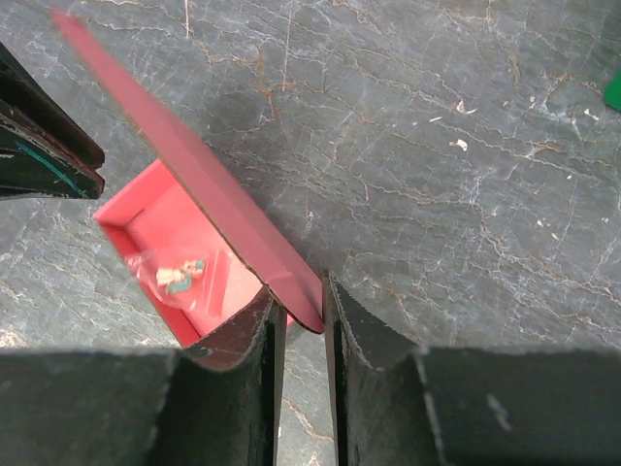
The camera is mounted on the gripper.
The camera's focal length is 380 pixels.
Tell me the sideways offset of the box near [134, 225] relative to the end effector. (Unit: mm) Just the number. Positive means right.
Answer:
-114
Would moving the gripper 60 millimetres in its pointing direction leave it still before the box near [134, 225]?
Answer:
yes
